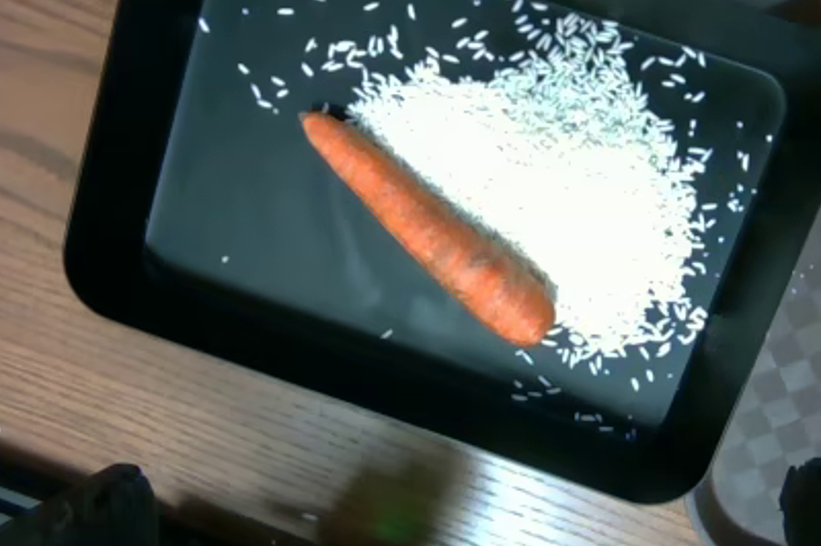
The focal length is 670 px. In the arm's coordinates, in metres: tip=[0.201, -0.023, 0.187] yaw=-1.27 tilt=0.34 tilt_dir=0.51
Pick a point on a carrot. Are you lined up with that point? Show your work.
Carrot: at (485, 278)
Spot straight below the gripper: (494, 294)
Error right in the picture ≈ -0.003 m
Error up in the picture ≈ 0.006 m
Picture right, in the arm's axes = (cos(yaw), sin(yaw)) = (cos(-1.27), sin(-1.27)) = (0.296, -0.955)
Picture up, in the arm's axes = (-sin(yaw), cos(yaw)) = (0.955, 0.296)
Move = error right × picture right + error up × picture up = -0.003 × (0.296, -0.955) + 0.006 × (0.955, 0.296) = (0.005, 0.005) m
Goal = tip + move = (0.201, -0.023) + (0.005, 0.005) = (0.206, -0.018) m
Distance to move = √(0.005² + 0.005²) = 0.007 m
Lined up (within 0.02 m)? 0.007 < 0.02, so yes
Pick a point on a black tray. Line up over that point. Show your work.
Black tray: at (239, 308)
Spot straight below the gripper: (494, 294)
Error right in the picture ≈ -0.117 m
Error up in the picture ≈ -0.015 m
Picture right, in the arm's axes = (cos(yaw), sin(yaw)) = (cos(-1.27), sin(-1.27)) = (0.296, -0.955)
Picture up, in the arm's axes = (-sin(yaw), cos(yaw)) = (0.955, 0.296)
Move = error right × picture right + error up × picture up = -0.117 × (0.296, -0.955) + (-0.015) × (0.955, 0.296) = (-0.049, 0.107) m
Goal = tip + move = (0.201, -0.023) + (-0.049, 0.107) = (0.152, 0.084) m
Distance to move = √((-0.049)² + 0.107²) = 0.118 m
Already lined up (within 0.02 m)? 0.118 ≥ 0.02, so no
